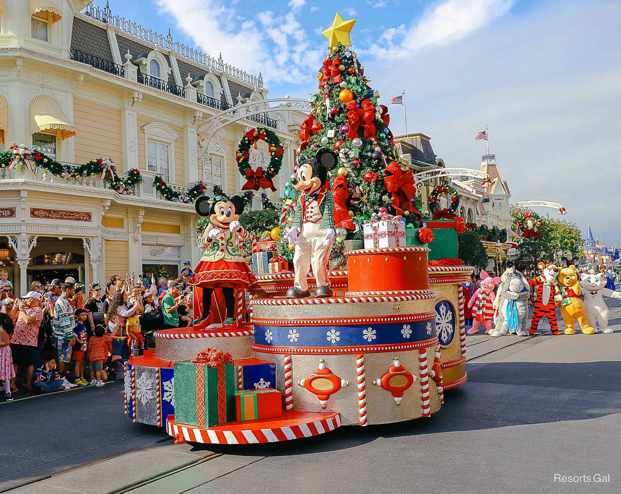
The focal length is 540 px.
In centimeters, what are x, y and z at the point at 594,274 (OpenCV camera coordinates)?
(738, 70, 1407)

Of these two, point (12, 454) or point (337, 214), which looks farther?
point (337, 214)

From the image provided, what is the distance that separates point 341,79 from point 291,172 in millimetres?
15560

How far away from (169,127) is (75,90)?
13.0 feet

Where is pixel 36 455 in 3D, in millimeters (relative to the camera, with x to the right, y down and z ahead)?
(-2705, 2062, 5348)

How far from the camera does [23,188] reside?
14250 mm

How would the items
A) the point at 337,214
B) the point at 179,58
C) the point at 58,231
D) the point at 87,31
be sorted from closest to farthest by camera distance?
the point at 337,214 < the point at 58,231 < the point at 87,31 < the point at 179,58

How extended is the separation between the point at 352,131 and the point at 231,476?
6.51 metres

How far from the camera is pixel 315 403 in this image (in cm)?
559

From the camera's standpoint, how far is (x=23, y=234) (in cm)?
1443

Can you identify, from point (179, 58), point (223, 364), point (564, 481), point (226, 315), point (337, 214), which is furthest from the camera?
point (179, 58)

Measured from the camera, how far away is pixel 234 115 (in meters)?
22.0

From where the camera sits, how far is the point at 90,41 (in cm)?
1798

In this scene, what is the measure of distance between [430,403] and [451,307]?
72.6 inches

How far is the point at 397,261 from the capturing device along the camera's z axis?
5.94 m

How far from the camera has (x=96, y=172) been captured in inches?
626

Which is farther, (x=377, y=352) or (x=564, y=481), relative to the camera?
(x=377, y=352)

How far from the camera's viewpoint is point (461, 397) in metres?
7.34

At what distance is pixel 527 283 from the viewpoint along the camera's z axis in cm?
1439

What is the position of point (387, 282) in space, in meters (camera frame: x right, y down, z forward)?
(0.84, 0.39, 5.95)

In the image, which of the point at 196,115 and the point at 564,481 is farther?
the point at 196,115

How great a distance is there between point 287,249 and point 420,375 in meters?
4.33

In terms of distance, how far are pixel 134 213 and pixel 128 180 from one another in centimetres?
146
